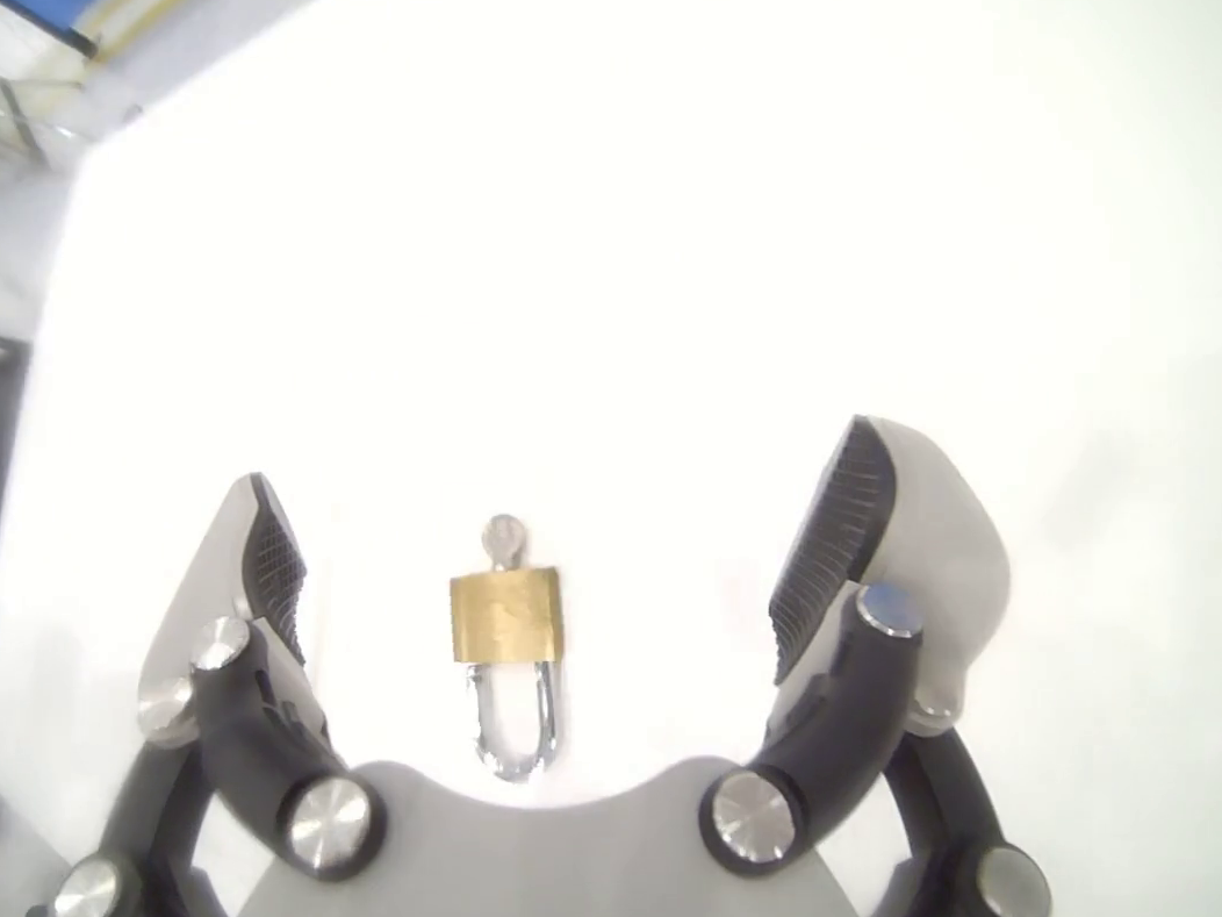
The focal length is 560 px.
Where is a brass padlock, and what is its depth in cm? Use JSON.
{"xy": [508, 613], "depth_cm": 21.1}
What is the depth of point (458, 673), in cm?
22.6
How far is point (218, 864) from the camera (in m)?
0.274
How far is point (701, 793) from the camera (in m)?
0.060
